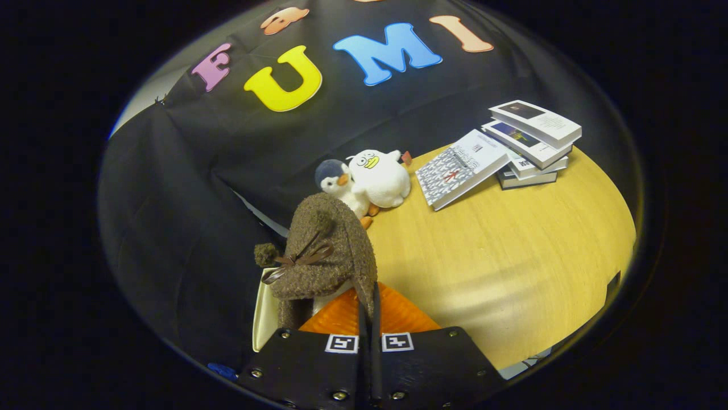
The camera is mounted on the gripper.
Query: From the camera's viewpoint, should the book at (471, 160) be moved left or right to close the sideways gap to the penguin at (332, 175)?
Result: left
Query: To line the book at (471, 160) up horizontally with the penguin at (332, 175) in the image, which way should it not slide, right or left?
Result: right
